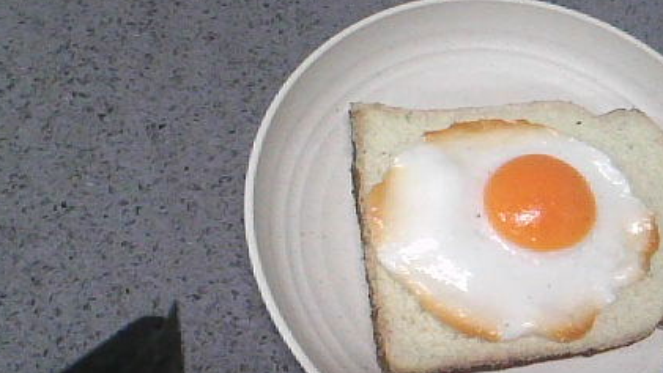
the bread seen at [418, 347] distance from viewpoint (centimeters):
26
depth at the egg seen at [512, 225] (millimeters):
278
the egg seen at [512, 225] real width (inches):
4
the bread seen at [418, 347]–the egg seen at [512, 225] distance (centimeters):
6
